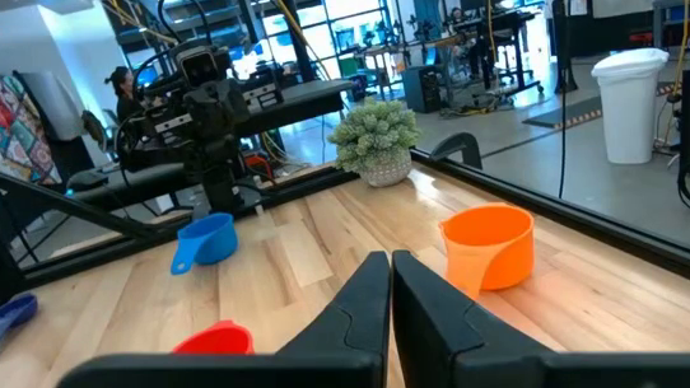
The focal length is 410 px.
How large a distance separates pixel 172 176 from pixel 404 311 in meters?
0.66

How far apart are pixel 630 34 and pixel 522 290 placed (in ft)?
18.18

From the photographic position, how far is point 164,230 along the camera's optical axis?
0.72m

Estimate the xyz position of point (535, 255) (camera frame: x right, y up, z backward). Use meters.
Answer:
(0.194, -0.062, -0.414)

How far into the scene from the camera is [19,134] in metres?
4.64

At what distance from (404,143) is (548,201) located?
0.812ft

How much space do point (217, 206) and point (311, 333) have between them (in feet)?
2.30

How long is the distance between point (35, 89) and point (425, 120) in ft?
15.68

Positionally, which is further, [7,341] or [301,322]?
[7,341]

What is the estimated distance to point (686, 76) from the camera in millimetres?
2082

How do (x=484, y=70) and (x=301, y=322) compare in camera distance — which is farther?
(x=484, y=70)

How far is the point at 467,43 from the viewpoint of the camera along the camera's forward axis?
4.75 metres

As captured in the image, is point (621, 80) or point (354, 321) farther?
point (621, 80)

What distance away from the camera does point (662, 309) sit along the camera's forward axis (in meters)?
0.31

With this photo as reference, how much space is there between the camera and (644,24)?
14.734ft

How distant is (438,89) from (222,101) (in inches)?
197.61

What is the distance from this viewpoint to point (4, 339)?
0.54m

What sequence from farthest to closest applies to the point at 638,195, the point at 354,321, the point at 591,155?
the point at 591,155, the point at 638,195, the point at 354,321

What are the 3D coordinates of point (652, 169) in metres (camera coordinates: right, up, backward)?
(1.922, 0.151, -2.508)

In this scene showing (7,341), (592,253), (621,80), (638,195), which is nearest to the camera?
(592,253)

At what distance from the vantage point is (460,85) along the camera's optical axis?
522.7cm

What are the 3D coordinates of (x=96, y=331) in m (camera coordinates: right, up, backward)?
(-0.298, -0.165, -0.493)

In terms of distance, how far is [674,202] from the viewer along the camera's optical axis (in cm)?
209.1
